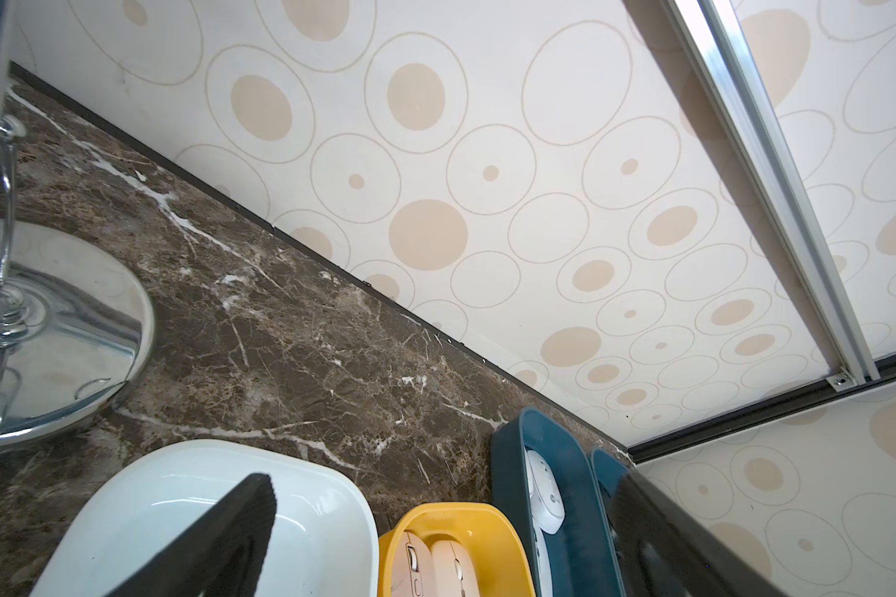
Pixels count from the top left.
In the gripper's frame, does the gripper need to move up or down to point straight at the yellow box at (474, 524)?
down
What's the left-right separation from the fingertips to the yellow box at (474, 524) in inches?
right 1.3 inches
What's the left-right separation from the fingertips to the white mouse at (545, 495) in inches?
right 5.4 inches
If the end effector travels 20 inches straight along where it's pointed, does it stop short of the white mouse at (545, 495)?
no
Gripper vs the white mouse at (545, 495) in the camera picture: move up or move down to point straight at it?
down
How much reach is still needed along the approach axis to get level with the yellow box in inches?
5.7 inches
